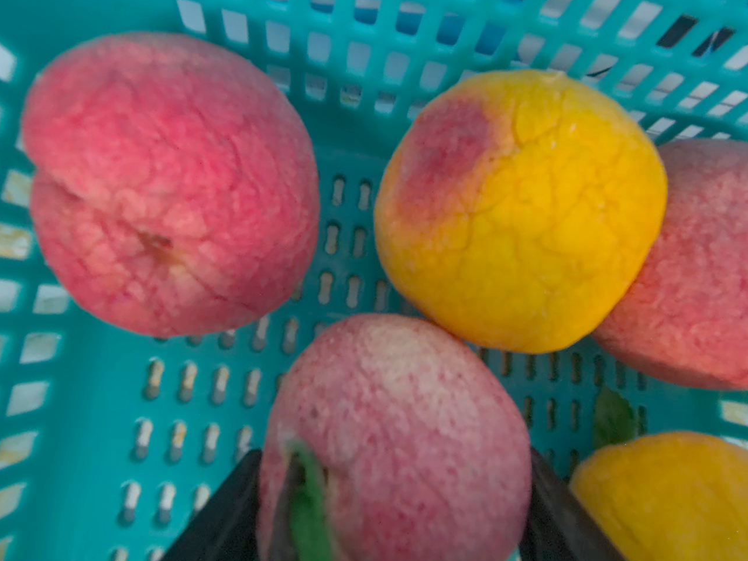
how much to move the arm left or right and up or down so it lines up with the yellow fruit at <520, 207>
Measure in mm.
28 millimetres to the right and 59 millimetres up to line up with the yellow fruit at <520, 207>.
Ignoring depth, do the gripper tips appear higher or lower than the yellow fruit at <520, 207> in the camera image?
The gripper tips are lower in the camera image.
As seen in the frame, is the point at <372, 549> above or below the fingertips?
In the frame, the point at <372, 549> is below the fingertips.
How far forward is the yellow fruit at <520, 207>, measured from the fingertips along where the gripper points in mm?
12 millimetres forward.
